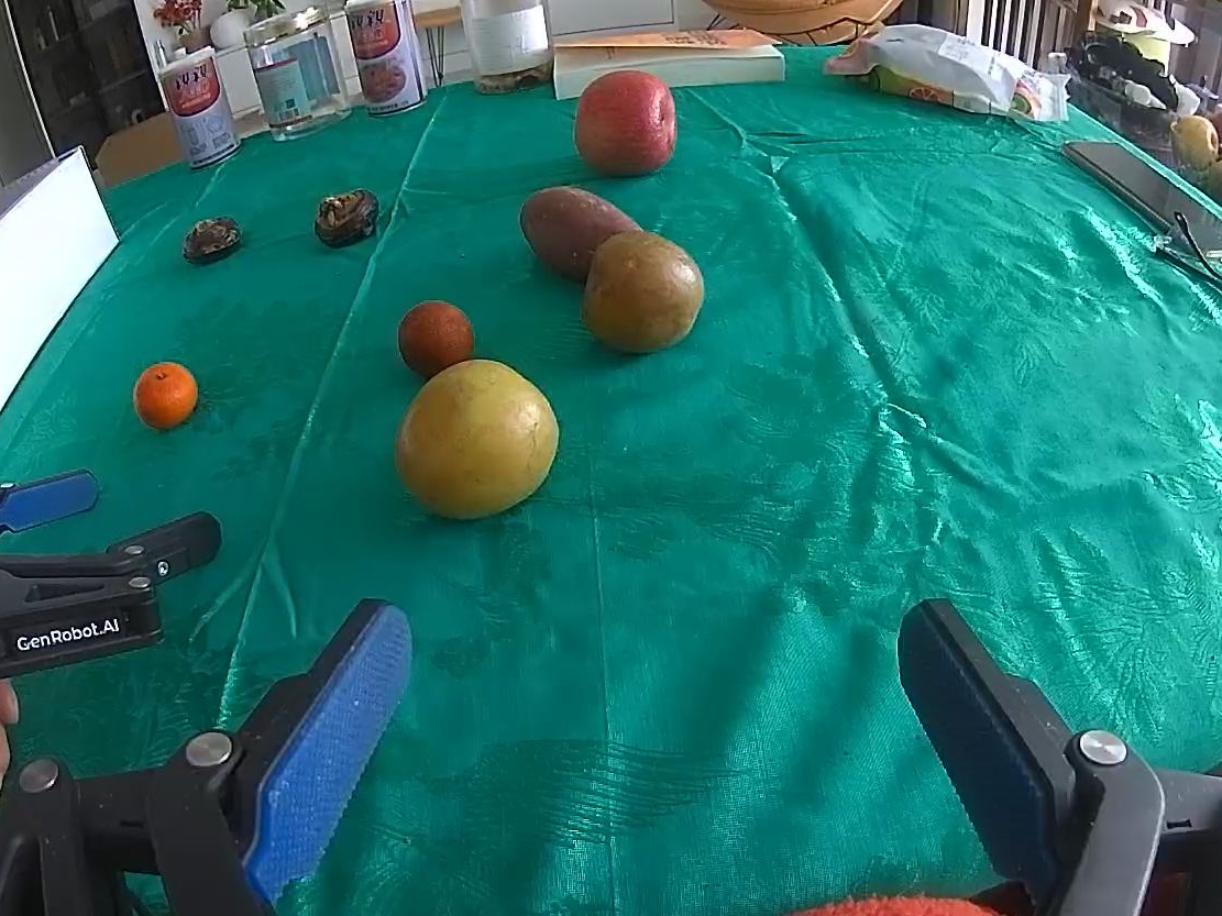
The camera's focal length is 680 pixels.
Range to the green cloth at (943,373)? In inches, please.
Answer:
10
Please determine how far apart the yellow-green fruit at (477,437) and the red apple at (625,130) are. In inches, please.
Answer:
10
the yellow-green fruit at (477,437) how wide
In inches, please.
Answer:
2
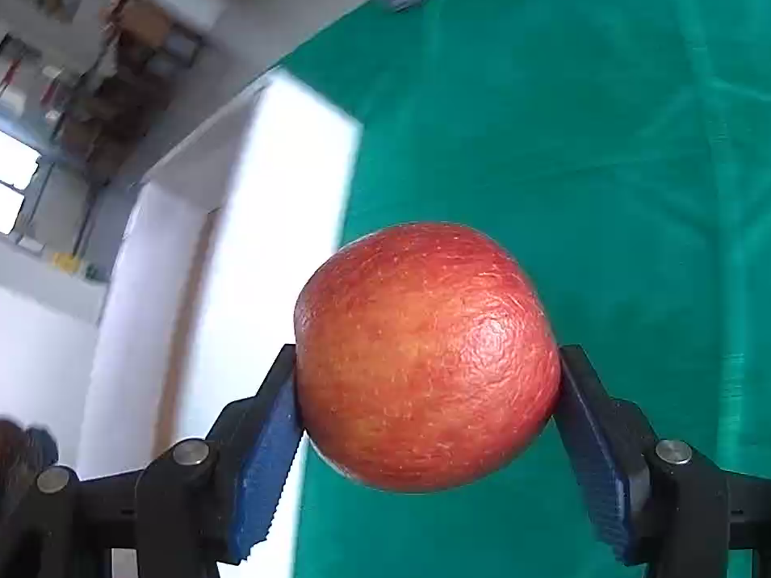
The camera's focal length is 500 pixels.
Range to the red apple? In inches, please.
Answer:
3
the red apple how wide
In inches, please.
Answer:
2
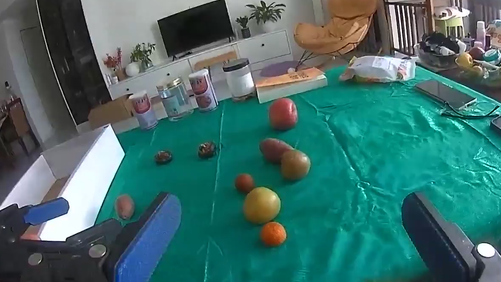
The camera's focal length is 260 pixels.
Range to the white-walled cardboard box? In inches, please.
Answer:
15
